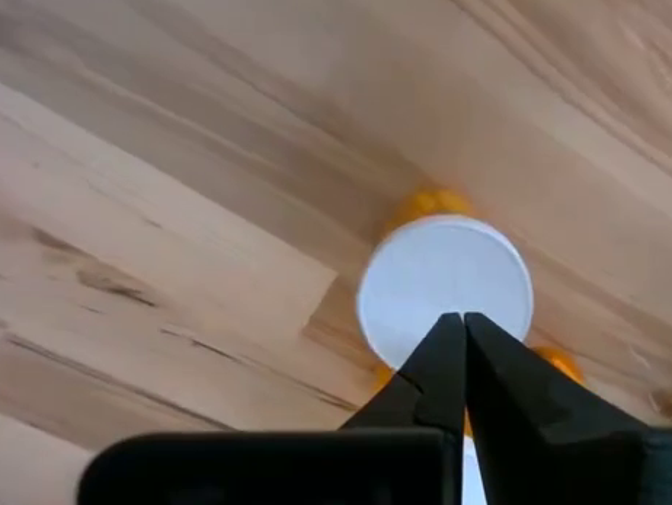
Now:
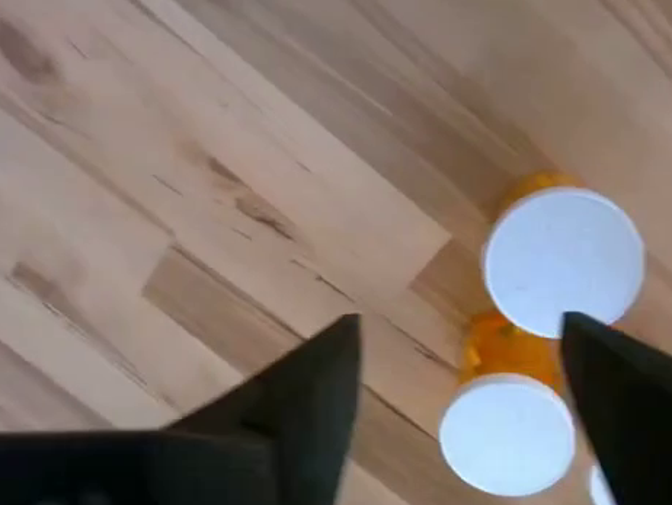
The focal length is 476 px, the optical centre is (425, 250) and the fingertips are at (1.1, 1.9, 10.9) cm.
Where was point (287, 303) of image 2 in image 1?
[162, 378]
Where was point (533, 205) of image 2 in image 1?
[401, 241]
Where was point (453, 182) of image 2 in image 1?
[327, 215]
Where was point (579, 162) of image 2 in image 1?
[462, 174]
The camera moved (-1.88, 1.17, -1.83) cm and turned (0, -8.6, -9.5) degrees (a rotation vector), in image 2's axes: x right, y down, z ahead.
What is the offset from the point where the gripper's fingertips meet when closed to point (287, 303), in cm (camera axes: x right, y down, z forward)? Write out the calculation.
In image 1: (162, 378)
Lens distortion: small
Corrected for the turn = (162, 378) rotated by (0, 8.6, 9.5) degrees = (233, 333)
Parallax in x = 233 - 287 = -54 px
Pixels from centre = 233 - 425 = -192 px
Depth = (focal length * move right - pixels from centre * move ahead) / parallax = (476 * (-1.88) - (-192) * (-1.83)) / (-54) = (-894.88 - 351.36) / (-54) = -1246.24 / (-54) = 23.1 cm
Right of the camera = (x - centre x) * depth / focal length = (287 - 425) * 23.1 / 476 = -6.7 cm
Down from the camera = (y - centre y) * depth / focal length = (303 - 250) * 23.1 / 476 = 2.6 cm
From the fingertips = (right, down, depth) - fingertips = (-6.7, 2.6, 23.1) - (1.1, 1.9, 10.9) = (-7.8, 0.7, 12.2) cm
Between the fingers? no
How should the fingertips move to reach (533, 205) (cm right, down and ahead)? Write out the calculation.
In image 1: (401, 241)
Lens distortion: small
Corrected for the turn = (401, 241) rotated by (0, 8.6, 9.5) degrees = (474, 243)
Parallax in x = 474 - 533 = -59 px
Pixels from centre = 474 - 425 = 49 px
Depth = (focal length * move right - pixels from centre * move ahead) / parallax = (476 * (-1.88) - 49 * (-1.83)) / (-59) = (-894.88 - (-89.67)) / (-59) = -805.21 / (-59) = 13.6 cm
Right of the camera = (x - centre x) * depth / focal length = (533 - 425) * 13.6 / 476 = 3.1 cm
Down from the camera = (y - centre y) * depth / focal length = (205 - 250) * 13.6 / 476 = -1.3 cm
From the fingertips = (right, down, depth) - fingertips = (3.1, -1.3, 13.6) - (1.1, 1.9, 10.9) = (2.0, -3.2, 2.7) cm
Between the fingers? no
